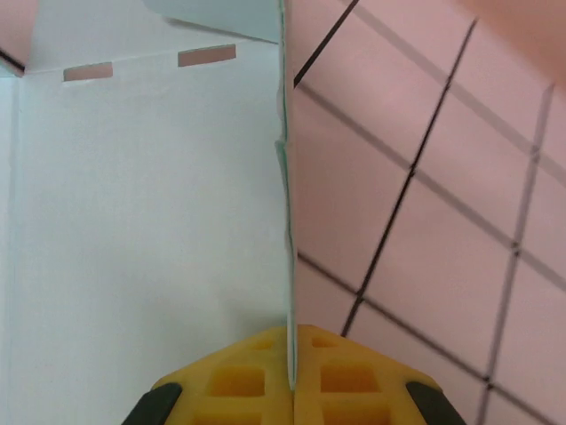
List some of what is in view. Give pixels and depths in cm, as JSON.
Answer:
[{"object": "paper box", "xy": [151, 204], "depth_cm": 16.6}, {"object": "tiled table", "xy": [426, 177], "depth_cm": 24.5}]

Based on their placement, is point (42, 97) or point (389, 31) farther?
point (389, 31)

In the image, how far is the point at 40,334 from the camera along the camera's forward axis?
14.0 centimetres

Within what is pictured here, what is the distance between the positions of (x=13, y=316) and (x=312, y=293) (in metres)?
0.13

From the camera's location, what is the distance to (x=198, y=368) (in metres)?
0.07

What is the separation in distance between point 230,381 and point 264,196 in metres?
0.12

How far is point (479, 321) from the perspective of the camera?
0.22 metres

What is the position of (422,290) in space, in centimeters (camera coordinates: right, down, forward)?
(8.6, 4.8, 21.5)

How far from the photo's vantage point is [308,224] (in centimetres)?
20.1

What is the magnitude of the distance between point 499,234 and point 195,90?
23.1 cm

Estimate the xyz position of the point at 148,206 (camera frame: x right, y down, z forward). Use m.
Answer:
(-0.063, -0.003, 0.165)

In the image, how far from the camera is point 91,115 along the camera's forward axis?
0.17 m

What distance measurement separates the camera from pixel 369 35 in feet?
0.89

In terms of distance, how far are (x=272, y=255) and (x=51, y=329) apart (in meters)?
0.10

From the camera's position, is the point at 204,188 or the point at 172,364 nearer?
the point at 172,364

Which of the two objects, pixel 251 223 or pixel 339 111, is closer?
pixel 251 223

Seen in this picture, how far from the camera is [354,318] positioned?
0.19 metres

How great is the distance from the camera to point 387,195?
22.8cm
